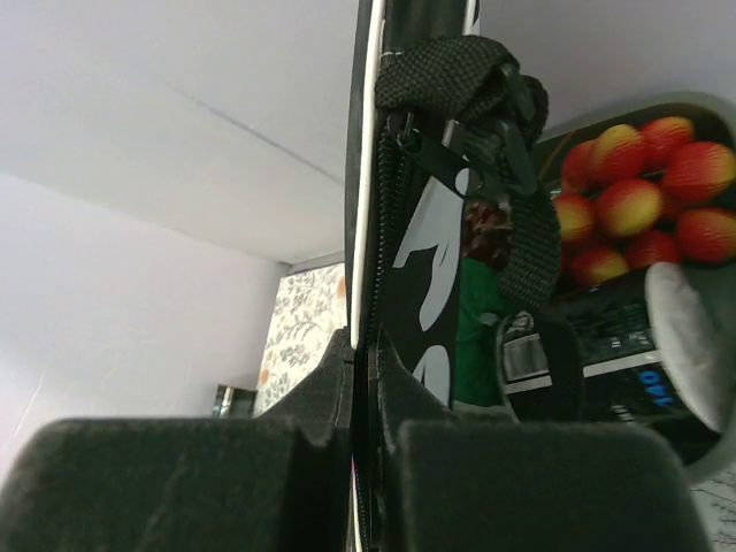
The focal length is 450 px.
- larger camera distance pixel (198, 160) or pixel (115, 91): pixel (198, 160)
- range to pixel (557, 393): 0.260 metres
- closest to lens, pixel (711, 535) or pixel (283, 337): pixel (711, 535)
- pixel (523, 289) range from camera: 0.139 metres
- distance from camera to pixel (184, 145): 0.504 metres
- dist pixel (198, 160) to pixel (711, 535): 0.565 metres
